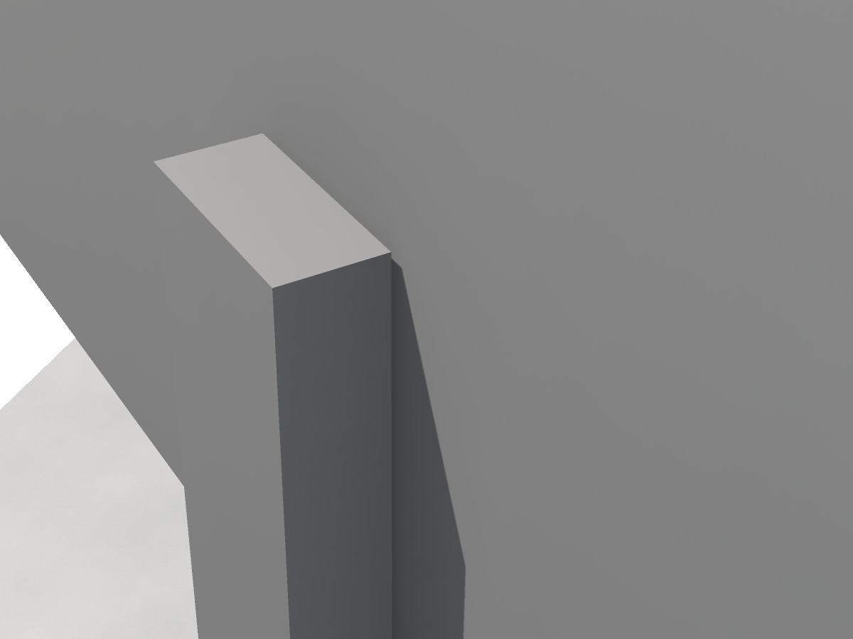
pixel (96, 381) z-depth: 74.8cm
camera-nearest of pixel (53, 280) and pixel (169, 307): Pixel (169, 307)
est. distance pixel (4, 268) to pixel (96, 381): 160.6cm
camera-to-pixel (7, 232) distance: 59.2cm
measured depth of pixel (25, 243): 57.3cm
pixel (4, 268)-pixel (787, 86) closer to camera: Pixel (787, 86)
